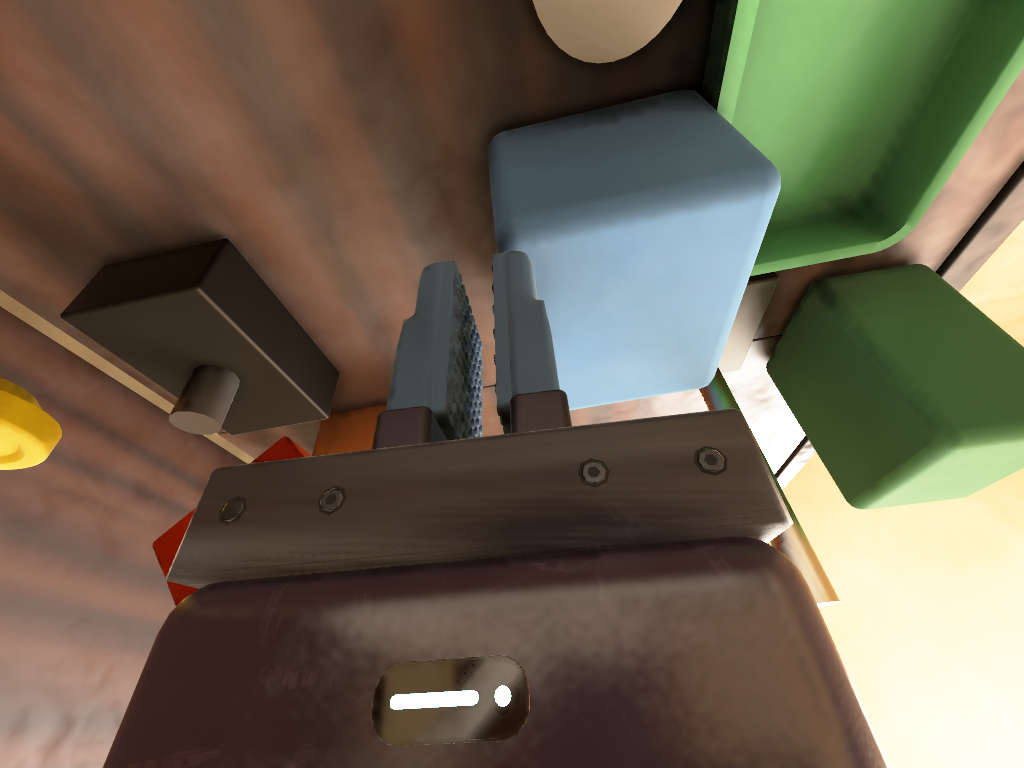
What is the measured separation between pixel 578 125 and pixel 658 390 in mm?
120

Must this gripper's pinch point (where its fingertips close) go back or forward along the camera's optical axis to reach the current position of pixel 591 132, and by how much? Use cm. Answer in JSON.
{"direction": "forward", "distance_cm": 2.3}

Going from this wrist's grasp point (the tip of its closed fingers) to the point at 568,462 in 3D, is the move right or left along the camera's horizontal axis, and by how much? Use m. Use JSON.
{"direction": "right", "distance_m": 0.017}

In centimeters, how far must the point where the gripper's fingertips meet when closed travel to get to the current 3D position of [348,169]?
10.9

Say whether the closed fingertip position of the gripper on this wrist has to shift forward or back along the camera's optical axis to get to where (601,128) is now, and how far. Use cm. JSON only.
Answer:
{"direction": "forward", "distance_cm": 2.3}

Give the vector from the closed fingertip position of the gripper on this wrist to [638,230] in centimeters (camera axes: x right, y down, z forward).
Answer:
(4.8, -2.3, -0.3)

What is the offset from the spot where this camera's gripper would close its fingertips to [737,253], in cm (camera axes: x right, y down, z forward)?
(8.4, -1.9, 0.7)

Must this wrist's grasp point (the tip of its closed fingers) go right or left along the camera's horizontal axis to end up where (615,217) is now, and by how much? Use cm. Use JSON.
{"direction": "right", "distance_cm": 4.0}

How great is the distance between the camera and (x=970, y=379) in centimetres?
19.3

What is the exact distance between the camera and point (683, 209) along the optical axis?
0.401 feet

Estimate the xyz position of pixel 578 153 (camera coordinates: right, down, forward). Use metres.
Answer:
(0.024, -0.082, 0.143)

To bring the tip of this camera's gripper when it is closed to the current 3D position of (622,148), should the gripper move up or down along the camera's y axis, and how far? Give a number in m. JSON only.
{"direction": "up", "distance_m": 0.057}

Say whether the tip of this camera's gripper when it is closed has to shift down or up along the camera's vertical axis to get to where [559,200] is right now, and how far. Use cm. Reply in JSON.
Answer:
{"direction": "up", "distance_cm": 3.3}

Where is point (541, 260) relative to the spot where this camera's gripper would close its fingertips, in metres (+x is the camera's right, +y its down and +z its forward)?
(0.018, -0.015, 0.003)

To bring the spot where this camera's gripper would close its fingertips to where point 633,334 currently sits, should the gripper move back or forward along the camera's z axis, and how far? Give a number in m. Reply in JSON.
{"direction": "forward", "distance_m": 0.034}

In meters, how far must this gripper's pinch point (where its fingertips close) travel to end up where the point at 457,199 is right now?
0.09

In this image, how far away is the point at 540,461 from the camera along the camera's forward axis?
0.07m

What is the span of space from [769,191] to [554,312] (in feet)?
0.24

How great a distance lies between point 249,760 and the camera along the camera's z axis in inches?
1.87

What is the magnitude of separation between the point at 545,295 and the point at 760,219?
0.07 meters
